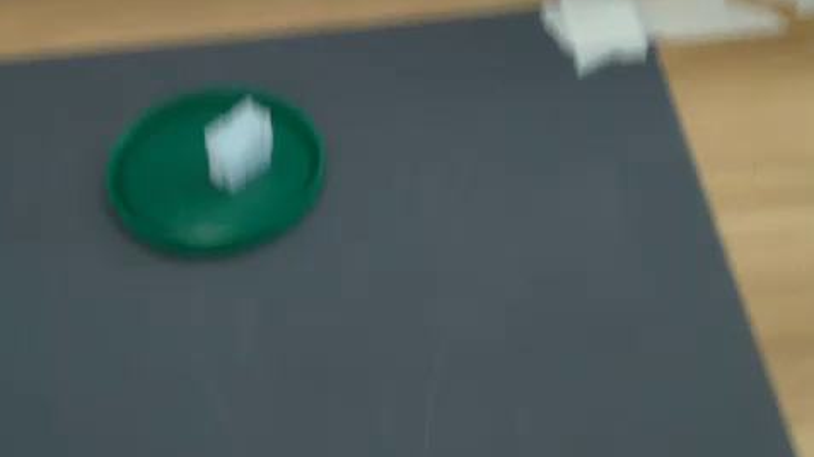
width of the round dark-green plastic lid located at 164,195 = 8.8 centimeters.
